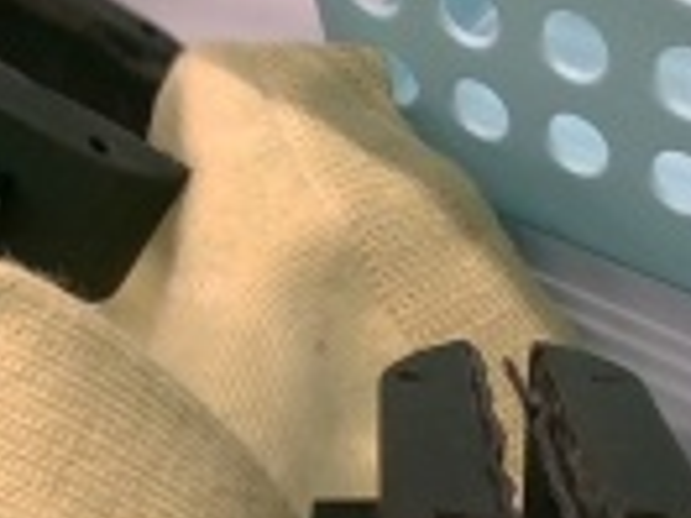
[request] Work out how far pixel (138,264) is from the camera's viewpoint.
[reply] 14.1 cm
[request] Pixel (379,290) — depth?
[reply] 11.6 cm
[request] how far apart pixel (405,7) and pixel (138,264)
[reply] 4.7 cm
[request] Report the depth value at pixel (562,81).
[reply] 14.0 cm
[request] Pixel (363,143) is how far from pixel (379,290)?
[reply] 2.1 cm
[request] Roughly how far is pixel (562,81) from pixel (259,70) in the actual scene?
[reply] 3.7 cm
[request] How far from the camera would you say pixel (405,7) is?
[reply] 14.9 cm
